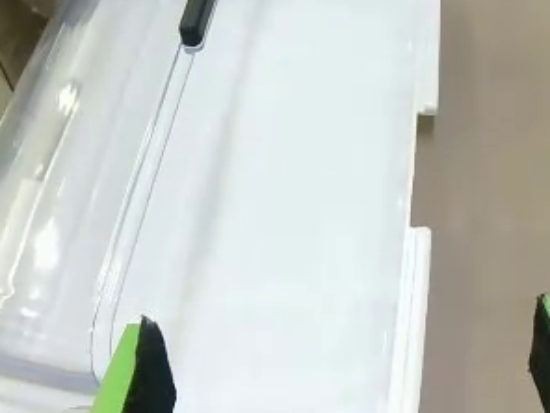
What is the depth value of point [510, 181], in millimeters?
494 millimeters

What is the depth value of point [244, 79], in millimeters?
551 millimeters

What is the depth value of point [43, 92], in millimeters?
352 millimeters

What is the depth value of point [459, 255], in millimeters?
468 millimeters

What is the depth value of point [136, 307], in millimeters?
458 millimeters

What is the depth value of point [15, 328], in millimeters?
295 millimeters

